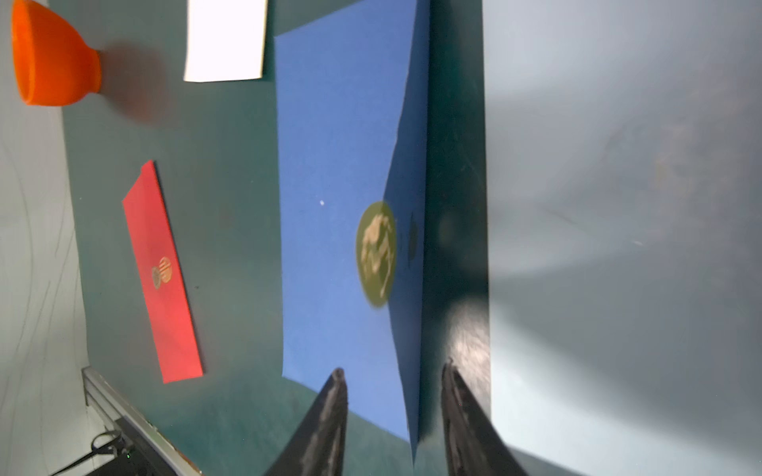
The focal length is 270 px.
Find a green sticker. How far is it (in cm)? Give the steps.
Position in the image: (377, 230)
Endpoints: (356, 254), (395, 254)
Apparent span = 395 - 356 = 39 px
Physical span ~ 1.3 cm
Distance = focal length * physical span / apparent span = 270 * 1.3 / 39 = 9.0 cm
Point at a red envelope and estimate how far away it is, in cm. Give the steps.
Position in the image: (152, 240)
Endpoints: (138, 178), (184, 379)
Apparent span = sqrt((184 - 138)**2 + (379 - 178)**2) = 206 px
Physical span ~ 22.2 cm
Distance = focal length * physical span / apparent span = 270 * 22.2 / 206 = 29.1 cm
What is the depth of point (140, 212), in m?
0.32
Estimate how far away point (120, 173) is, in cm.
34.5
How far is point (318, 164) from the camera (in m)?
0.17
